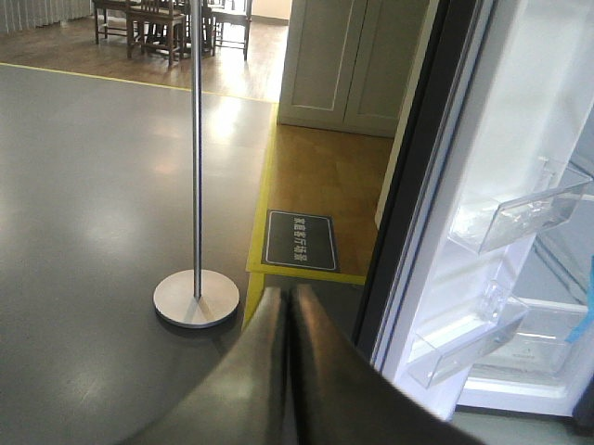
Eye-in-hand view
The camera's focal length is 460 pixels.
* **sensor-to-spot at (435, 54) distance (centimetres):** 60.1
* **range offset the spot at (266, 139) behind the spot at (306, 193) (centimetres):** 66.9
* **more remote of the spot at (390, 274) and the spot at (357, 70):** spot at (357, 70)
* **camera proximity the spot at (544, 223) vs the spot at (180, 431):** spot at (180, 431)
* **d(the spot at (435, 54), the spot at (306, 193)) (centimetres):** 181.0
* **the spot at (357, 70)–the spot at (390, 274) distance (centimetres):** 283.3
